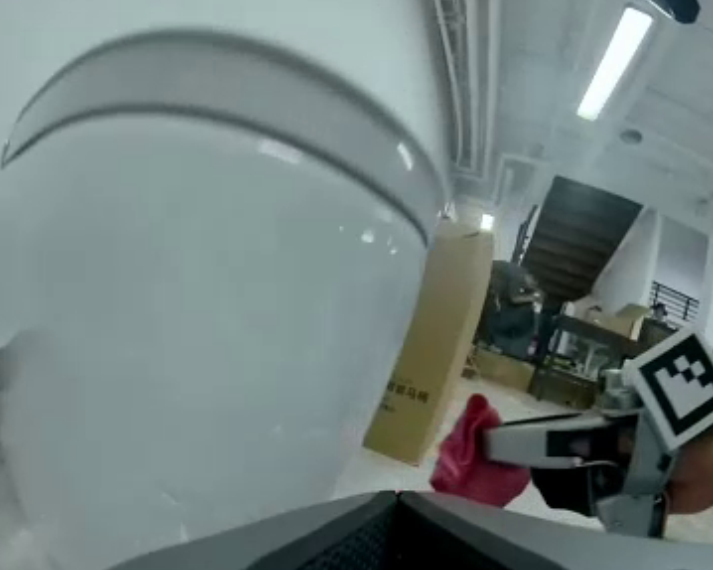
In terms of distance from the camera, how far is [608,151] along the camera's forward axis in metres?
2.504

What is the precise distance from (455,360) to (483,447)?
21.62 inches

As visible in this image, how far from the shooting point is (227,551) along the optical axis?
57 mm

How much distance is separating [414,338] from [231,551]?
706 millimetres

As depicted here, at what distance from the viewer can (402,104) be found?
1854mm

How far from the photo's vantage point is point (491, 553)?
0.162ft

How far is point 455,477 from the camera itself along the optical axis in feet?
0.567

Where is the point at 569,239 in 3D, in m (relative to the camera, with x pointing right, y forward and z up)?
(2.969, 3.710, 0.768)

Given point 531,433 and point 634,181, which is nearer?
point 531,433

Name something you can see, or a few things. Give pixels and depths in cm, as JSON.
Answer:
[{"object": "cloth", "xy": [467, 451], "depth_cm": 18.5}]

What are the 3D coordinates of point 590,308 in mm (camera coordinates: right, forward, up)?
(2556, 2729, -164)

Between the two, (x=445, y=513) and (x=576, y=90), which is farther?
(x=576, y=90)

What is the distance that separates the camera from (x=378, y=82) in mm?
1511

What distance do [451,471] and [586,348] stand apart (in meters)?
3.273

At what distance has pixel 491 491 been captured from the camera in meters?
0.184

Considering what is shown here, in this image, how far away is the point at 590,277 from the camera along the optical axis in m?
3.927

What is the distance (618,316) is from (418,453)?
10.422 ft

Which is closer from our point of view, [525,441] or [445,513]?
[445,513]
